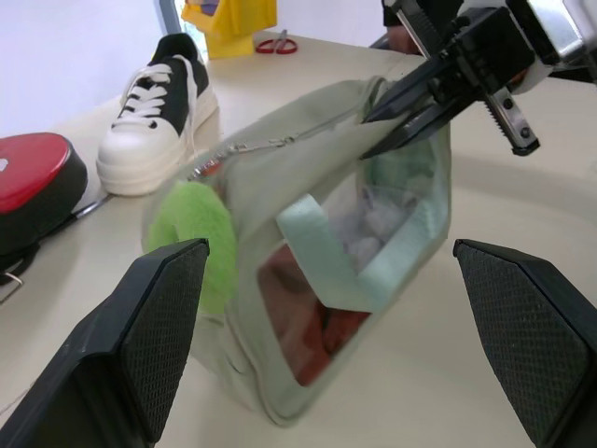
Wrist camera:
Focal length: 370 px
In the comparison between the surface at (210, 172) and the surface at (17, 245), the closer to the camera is the surface at (210, 172).
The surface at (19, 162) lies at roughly 368 mm from the camera.
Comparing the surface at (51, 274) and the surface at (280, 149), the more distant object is the surface at (51, 274).
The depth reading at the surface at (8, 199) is 325 mm.
